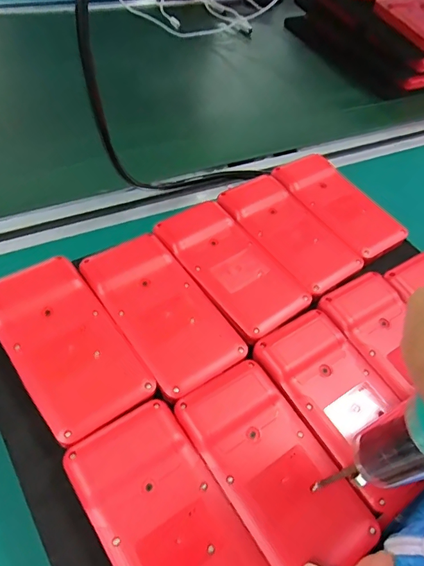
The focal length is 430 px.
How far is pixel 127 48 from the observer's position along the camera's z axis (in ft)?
1.99

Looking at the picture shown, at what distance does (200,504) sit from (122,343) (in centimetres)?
10.3

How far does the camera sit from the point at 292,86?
645 millimetres

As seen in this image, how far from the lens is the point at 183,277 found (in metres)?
0.30

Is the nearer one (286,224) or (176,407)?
(176,407)

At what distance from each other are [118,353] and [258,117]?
0.48 meters

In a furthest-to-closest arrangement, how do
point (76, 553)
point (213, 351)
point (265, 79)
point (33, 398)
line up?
point (265, 79), point (213, 351), point (33, 398), point (76, 553)

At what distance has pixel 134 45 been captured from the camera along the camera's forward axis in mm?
615

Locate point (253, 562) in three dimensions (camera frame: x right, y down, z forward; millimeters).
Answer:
(20, 137, 204)

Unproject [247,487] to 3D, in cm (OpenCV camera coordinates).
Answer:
(1.9, 11.0, 22.5)

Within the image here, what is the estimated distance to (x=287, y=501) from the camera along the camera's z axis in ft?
0.73

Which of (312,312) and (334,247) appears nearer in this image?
(312,312)

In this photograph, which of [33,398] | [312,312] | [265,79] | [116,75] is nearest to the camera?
[33,398]

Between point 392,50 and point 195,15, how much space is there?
344 mm

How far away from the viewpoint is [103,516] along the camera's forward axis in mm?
207

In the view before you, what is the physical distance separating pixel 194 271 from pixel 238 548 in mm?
173

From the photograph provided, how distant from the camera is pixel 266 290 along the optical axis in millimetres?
308

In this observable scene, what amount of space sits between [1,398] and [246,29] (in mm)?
709

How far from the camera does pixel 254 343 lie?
0.28m

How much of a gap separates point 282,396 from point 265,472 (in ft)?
0.15

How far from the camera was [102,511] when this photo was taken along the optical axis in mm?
208

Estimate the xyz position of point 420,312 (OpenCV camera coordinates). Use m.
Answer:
(0.073, 0.010, 0.148)

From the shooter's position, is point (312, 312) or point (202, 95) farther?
point (202, 95)
